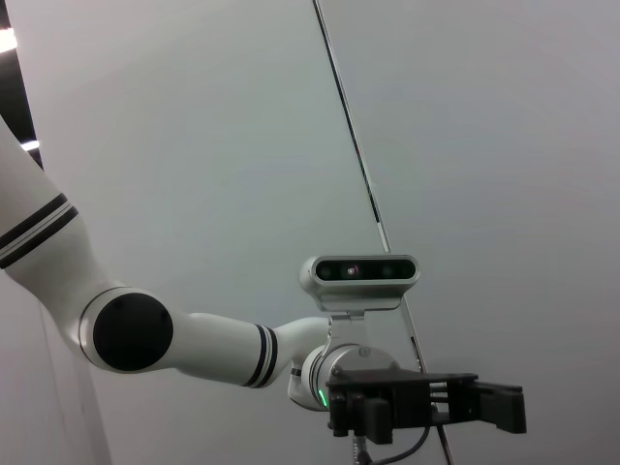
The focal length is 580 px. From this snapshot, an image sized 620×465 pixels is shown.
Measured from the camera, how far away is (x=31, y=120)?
2.564 ft

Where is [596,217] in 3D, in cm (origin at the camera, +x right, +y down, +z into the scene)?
(32.7, -1.9, 69.3)

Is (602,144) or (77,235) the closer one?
(77,235)

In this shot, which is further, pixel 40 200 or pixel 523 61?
pixel 523 61

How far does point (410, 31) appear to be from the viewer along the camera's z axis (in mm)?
731

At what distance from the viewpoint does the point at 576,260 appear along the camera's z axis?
0.688 metres

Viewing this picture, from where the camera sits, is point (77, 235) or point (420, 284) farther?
point (420, 284)

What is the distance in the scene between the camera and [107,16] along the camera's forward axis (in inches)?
30.75

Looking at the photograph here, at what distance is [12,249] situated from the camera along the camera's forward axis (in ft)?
1.409

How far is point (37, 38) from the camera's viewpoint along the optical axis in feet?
2.607

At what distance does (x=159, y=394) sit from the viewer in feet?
2.320

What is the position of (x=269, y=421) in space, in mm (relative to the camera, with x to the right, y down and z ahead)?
(-55, 221, 692)

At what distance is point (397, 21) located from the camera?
73.3 cm

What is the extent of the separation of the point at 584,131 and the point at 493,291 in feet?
0.722

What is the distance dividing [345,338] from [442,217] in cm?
26.3

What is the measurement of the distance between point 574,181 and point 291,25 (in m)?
0.395

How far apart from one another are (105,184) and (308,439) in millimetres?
405

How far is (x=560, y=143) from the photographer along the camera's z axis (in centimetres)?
70.4

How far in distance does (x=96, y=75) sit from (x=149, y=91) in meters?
0.078

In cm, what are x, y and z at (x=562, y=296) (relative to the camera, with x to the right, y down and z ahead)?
(28.4, 7.3, 68.4)

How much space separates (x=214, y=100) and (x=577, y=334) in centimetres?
52.1
